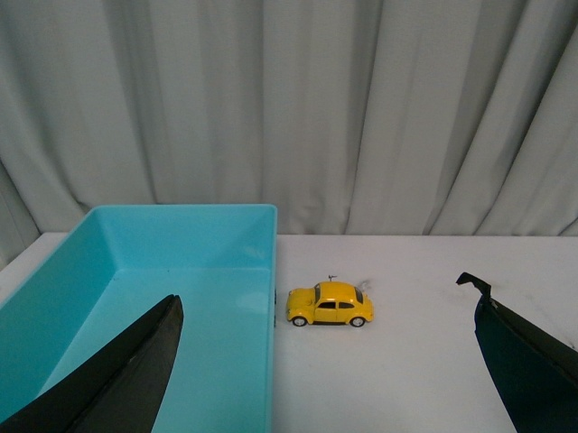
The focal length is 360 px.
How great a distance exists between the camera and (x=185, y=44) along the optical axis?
0.43m

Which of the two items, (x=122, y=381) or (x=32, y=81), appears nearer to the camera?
(x=122, y=381)

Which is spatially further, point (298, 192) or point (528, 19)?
point (298, 192)

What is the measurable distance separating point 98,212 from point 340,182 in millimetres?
337

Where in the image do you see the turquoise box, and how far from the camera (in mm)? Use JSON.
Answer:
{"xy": [181, 271], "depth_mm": 517}

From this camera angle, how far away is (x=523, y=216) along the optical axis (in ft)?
1.91

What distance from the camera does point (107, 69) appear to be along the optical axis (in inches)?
17.09

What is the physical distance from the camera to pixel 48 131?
49.6 centimetres

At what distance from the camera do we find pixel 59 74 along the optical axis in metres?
0.45

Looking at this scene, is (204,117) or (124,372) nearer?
(124,372)

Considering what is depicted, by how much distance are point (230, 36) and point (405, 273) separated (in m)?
0.40

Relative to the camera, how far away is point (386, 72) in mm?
433

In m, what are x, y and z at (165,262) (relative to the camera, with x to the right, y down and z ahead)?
(-0.177, 0.059, 0.518)

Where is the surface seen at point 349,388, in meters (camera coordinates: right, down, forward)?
(0.063, 0.171, 0.368)

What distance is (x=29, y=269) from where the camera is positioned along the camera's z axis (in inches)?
20.88

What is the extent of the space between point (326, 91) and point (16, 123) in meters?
0.41

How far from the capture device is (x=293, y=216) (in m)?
0.58

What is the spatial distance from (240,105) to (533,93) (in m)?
0.38
